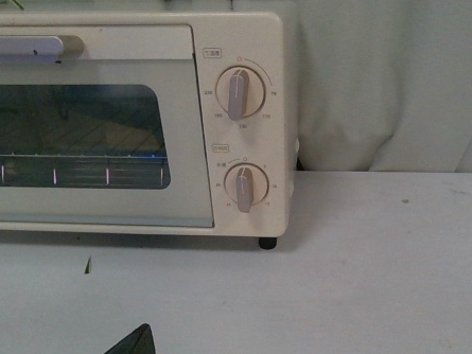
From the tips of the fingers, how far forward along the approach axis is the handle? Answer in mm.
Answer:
239mm
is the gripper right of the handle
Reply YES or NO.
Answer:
YES
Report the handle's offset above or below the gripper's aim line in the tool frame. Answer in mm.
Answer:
up by 39mm
